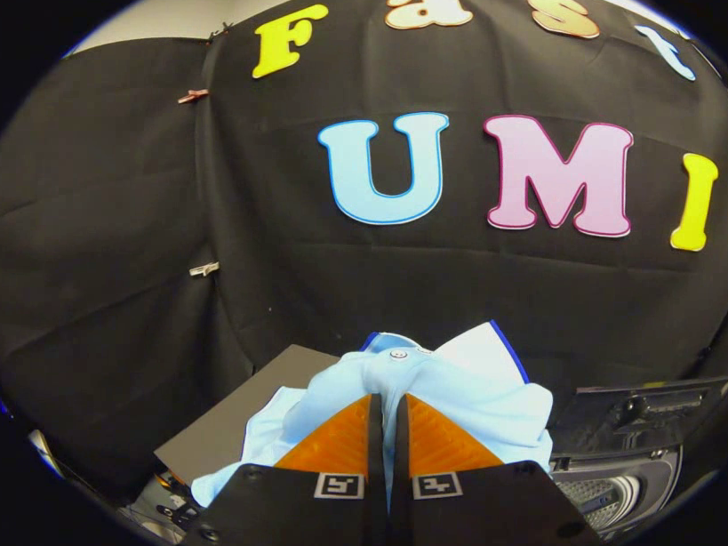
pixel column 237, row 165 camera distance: 0.85 meters.
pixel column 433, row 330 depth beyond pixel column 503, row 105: 0.32 meters.
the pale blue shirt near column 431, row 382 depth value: 0.14 meters.
